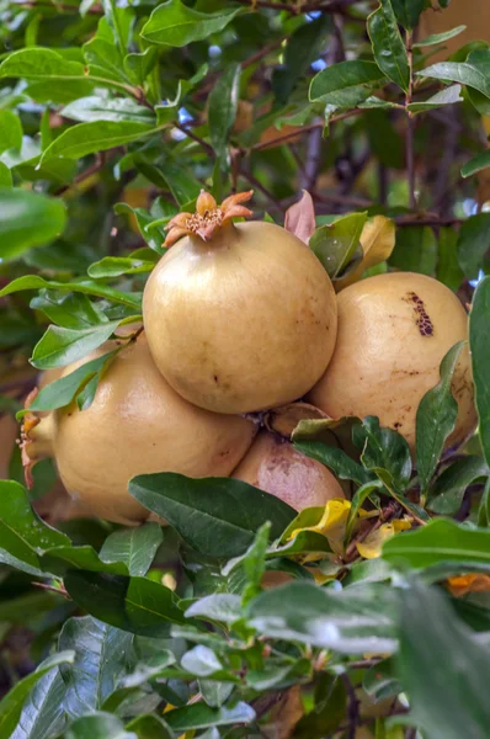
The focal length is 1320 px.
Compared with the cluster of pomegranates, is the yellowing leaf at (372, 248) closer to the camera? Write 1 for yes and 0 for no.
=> 0
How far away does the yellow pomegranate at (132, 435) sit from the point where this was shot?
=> Looks like 50.3 cm.
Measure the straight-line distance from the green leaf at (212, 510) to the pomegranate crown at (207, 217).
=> That's roughly 10.7 cm.
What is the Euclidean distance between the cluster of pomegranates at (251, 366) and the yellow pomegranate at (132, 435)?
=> Roughly 5.8 cm.
